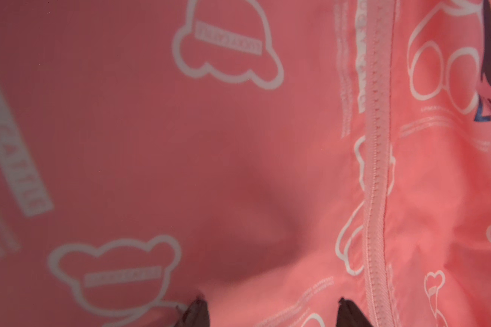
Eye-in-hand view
**up or down, gripper frame, gripper line to the zipper at (376,146), how far
Round it. Reply in plain English.**
It's 5 cm up.

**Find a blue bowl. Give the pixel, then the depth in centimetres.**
I don't see a blue bowl.

